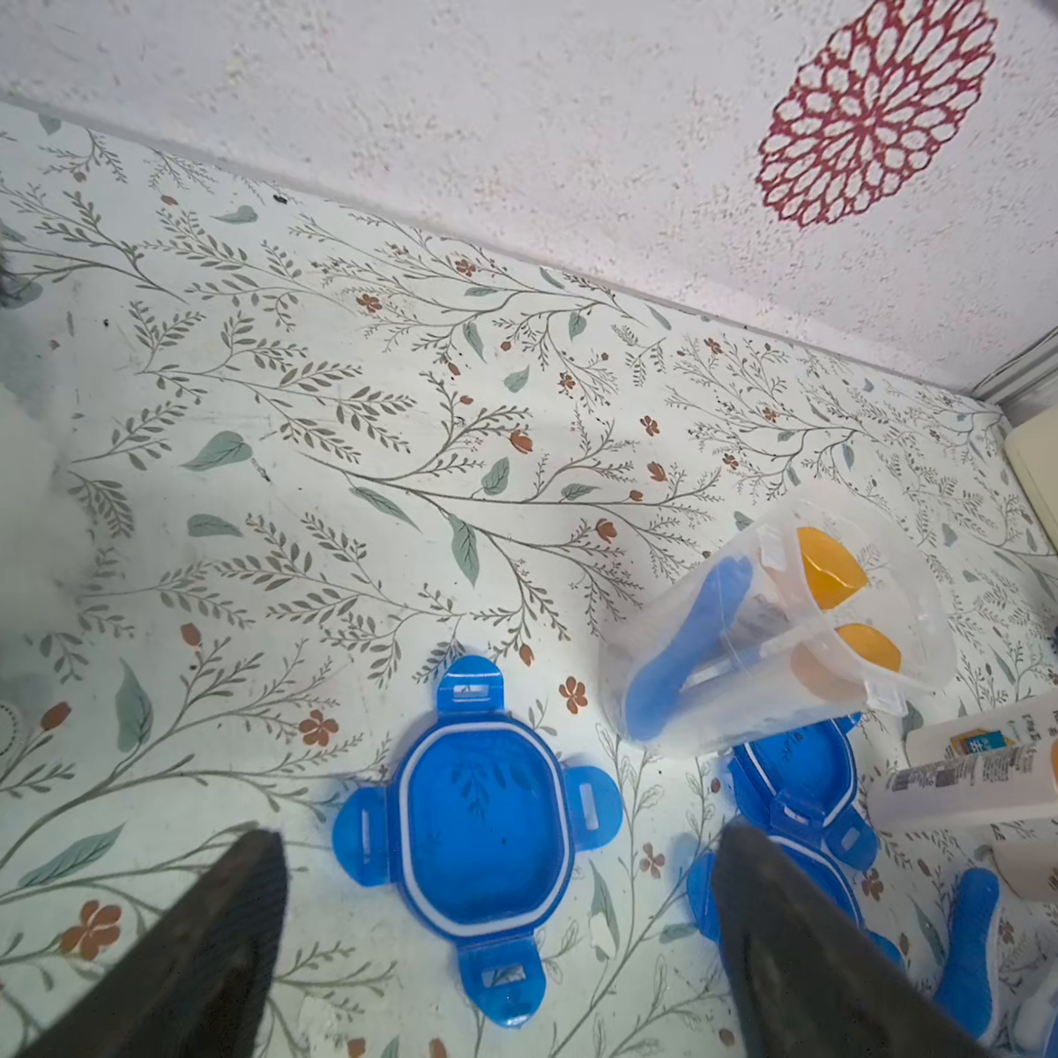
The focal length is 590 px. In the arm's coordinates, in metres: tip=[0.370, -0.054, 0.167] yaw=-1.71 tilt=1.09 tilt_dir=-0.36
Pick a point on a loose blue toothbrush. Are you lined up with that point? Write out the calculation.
Loose blue toothbrush: pixel (970, 944)
Where the gripper would land if lowered vertically: (345, 903)
Offset right in the picture ≈ 0.335 m
Offset up in the picture ≈ -0.015 m
Picture right, in the arm's axes = (cos(yaw), sin(yaw)) = (cos(-1.71), sin(-1.71)) = (-0.139, -0.990)
Picture up, in the arm's axes = (-sin(yaw), cos(yaw)) = (0.990, -0.139)
Move = offset right * picture right + offset up * picture up = 0.335 * (-0.139, -0.990) + (-0.015) * (0.990, -0.139) = (-0.061, -0.330) m
Target = tip + move = (0.370, -0.054) + (-0.061, -0.330) = (0.309, -0.384) m
Distance to move = sqrt((-0.061)^2 + (-0.330)^2) = 0.336 m
Lined up (within 0.02 m)? 0.336 >= 0.02, so no
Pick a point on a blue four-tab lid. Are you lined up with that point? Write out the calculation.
Blue four-tab lid: pixel (484, 824)
Where the gripper would land if lowered vertically: (345, 903)
Offset right in the picture ≈ 0.055 m
Offset up in the picture ≈ 0.028 m
Picture right, in the arm's axes = (cos(yaw), sin(yaw)) = (cos(-1.71), sin(-1.71)) = (-0.139, -0.990)
Picture up, in the arm's axes = (-sin(yaw), cos(yaw)) = (0.990, -0.139)
Move = offset right * picture right + offset up * picture up = 0.055 * (-0.139, -0.990) + 0.028 * (0.990, -0.139) = (0.020, -0.058) m
Target = tip + move = (0.370, -0.054) + (0.020, -0.058) = (0.390, -0.112) m
Distance to move = sqrt(0.020^2 + (-0.058)^2) = 0.061 m
Lined up (within 0.02 m)? 0.061 >= 0.02, so no
